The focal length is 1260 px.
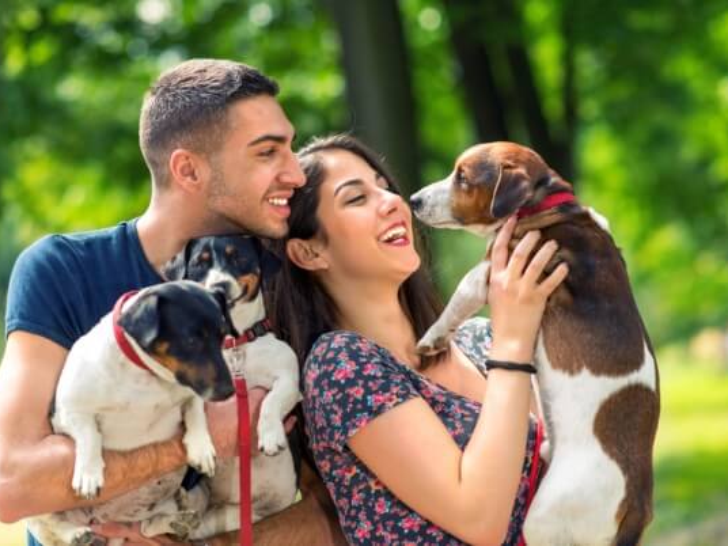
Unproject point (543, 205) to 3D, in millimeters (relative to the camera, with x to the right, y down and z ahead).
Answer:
(526, -197, 3687)

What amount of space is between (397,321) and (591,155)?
13637mm

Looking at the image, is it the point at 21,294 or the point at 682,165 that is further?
the point at 682,165

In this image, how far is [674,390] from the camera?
34741 mm

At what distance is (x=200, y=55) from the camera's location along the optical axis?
1051 centimetres

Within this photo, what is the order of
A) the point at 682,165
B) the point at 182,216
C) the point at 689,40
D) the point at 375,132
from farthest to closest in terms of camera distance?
the point at 682,165 → the point at 689,40 → the point at 375,132 → the point at 182,216

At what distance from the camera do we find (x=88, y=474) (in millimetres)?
3226

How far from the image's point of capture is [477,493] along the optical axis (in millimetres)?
3222

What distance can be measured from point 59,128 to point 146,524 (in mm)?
7211

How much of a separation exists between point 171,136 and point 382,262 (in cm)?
72

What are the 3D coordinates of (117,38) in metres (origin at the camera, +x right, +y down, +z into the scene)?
(-2.09, -1.99, 10.64)

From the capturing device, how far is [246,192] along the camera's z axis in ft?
11.7

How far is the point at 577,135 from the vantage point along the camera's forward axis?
13.2 m

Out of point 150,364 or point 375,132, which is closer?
point 150,364

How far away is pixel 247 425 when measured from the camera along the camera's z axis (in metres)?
3.45

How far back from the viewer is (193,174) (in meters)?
3.64

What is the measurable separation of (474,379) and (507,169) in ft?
2.11

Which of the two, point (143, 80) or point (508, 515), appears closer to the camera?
point (508, 515)

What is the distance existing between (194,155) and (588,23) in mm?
7546

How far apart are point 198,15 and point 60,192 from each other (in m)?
2.64

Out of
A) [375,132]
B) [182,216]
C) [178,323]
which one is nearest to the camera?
[178,323]

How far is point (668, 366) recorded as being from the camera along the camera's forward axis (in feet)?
159

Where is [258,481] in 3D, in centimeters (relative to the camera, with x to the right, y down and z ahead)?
(-30, 59, 357)
